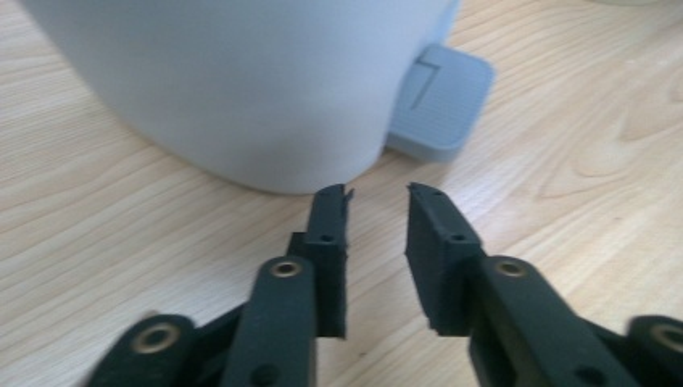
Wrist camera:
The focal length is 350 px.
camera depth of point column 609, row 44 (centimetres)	24.4
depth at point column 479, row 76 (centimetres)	17.2
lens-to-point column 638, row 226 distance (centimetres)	17.0
